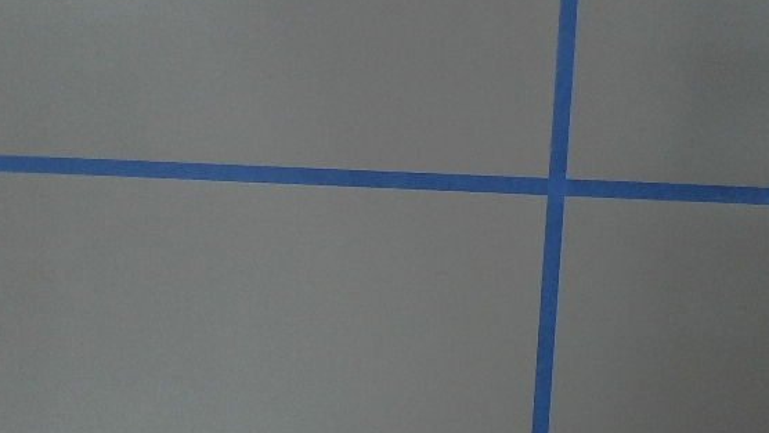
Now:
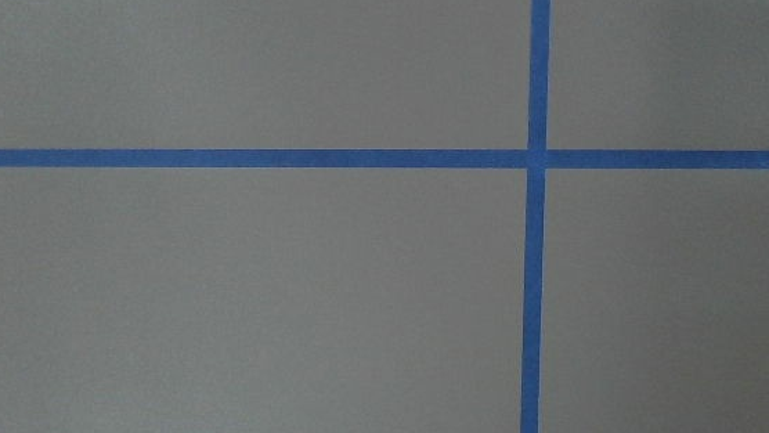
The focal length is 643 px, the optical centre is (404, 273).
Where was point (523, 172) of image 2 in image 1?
[543, 198]
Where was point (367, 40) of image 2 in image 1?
[404, 72]
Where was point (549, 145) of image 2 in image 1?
[569, 175]
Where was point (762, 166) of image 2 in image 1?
[768, 203]
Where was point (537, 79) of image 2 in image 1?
[560, 113]
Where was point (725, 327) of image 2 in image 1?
[728, 351]
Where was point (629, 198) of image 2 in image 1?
[642, 227]
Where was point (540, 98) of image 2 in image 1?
[562, 131]
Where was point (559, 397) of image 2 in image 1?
[569, 410]
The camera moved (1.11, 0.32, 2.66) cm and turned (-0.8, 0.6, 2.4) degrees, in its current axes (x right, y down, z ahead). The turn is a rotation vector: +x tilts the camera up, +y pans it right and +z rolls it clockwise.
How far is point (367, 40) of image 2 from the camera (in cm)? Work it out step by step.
In image 1: (404, 72)
Lens distortion: small
Without the rotation = (404, 72) rotated by (0.8, -0.6, -2.4) degrees = (389, 62)
Parallax in x = 389 - 367 = 22 px
Pixels from centre = 389 - 404 = -15 px
Depth = (focal length · move right - pixels from centre · move ahead) / parallax = (643 · 1.11 - (-15) · 2.66) / 22 = (713.73 - (-39.9)) / 22 = 753.63 / 22 = 34.3 cm
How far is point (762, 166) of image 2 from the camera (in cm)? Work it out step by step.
In image 1: (768, 203)
Lens distortion: small
Without the rotation = (768, 203) rotated by (0.8, -0.6, -2.4) degrees = (756, 179)
Parallax in y = 179 - 166 = 13 px
Pixels from centre = 179 - 273 = -94 px
Depth = (focal length · move down - pixels from centre · move ahead) / parallax = (643 · 0.32 - (-94) · 2.66) / 13 = (205.76 - (-250.04)) / 13 = 455.8 / 13 = 35.1 cm
